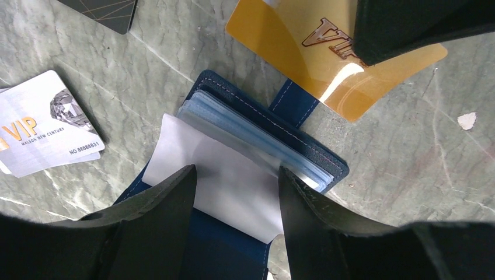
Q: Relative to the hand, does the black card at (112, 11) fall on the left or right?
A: left
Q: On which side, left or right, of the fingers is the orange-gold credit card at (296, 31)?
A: right
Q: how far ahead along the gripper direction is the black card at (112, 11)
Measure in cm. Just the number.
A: 5
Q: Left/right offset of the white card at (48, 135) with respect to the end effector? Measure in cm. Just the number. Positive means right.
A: -12
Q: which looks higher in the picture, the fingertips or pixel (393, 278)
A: the fingertips
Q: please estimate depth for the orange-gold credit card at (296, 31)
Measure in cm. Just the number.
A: 12
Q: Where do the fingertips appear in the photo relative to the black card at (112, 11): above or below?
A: below
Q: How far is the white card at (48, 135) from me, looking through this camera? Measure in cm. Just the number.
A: 16
